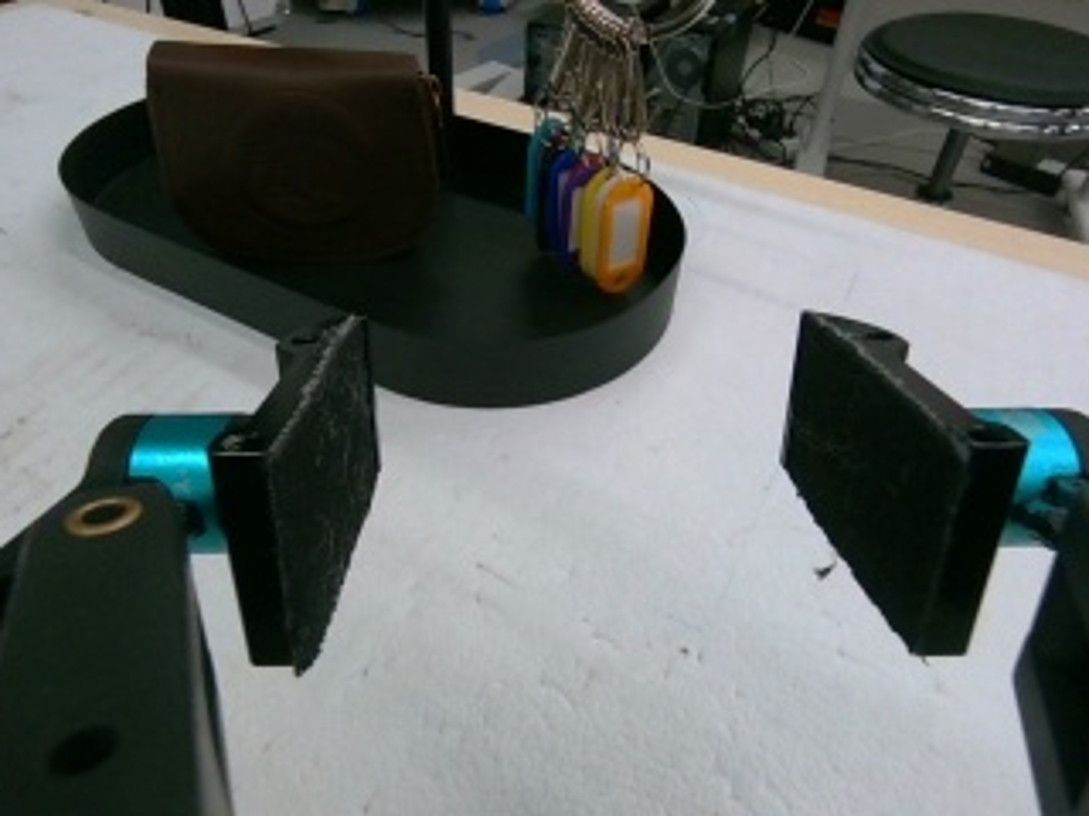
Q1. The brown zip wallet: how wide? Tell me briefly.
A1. Maybe 10.6 cm.

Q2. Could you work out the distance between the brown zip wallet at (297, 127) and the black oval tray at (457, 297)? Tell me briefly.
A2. Just about 8.8 cm.

